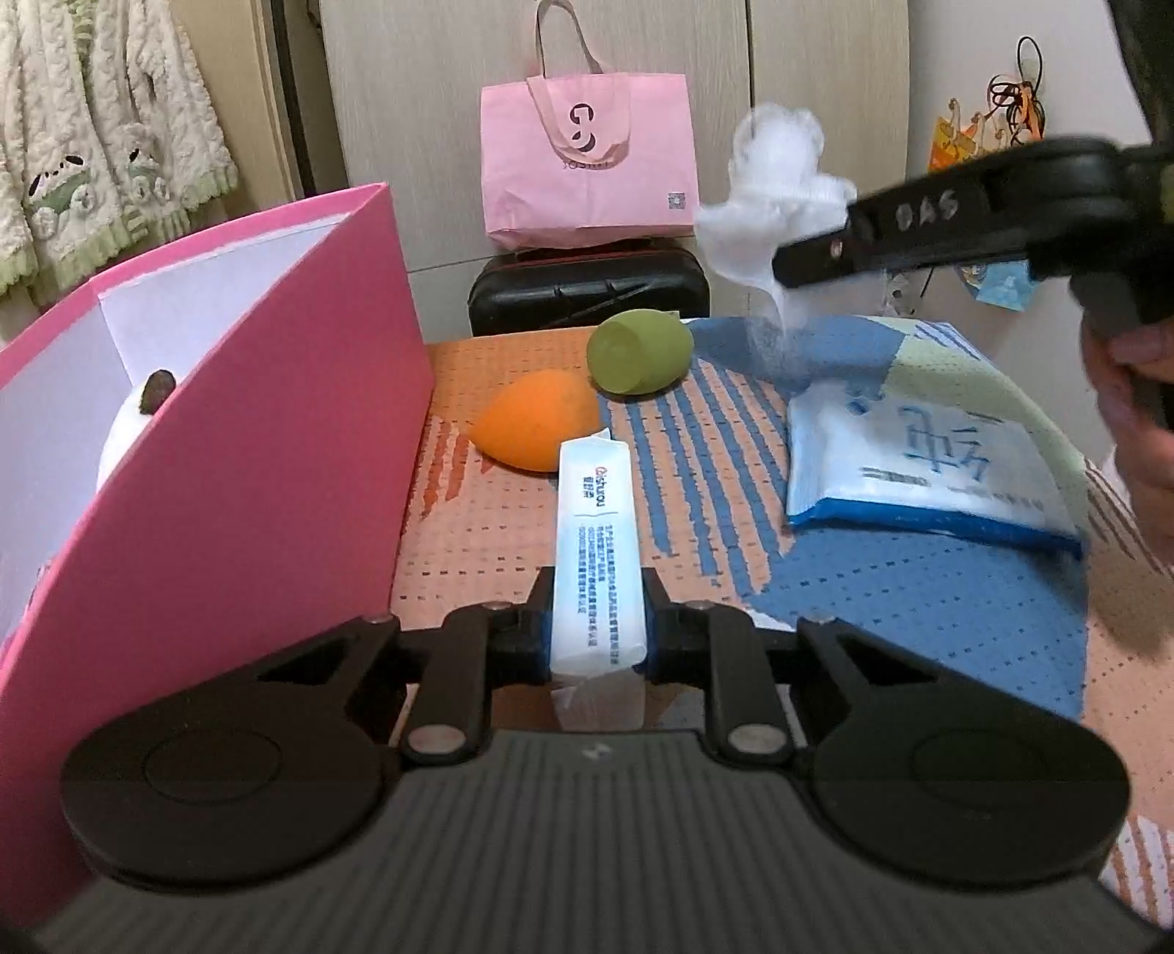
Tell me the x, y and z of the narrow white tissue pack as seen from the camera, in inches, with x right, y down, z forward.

(0.0, 0.8, 5.5)

